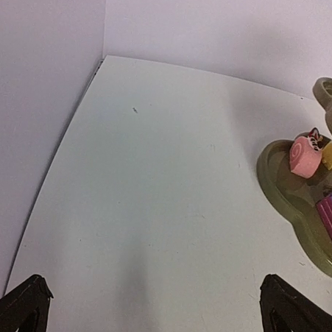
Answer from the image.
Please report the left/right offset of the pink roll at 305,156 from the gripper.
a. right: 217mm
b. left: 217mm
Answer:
a. right: 217mm
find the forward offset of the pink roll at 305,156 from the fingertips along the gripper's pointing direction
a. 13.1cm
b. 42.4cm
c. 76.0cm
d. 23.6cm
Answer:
d. 23.6cm
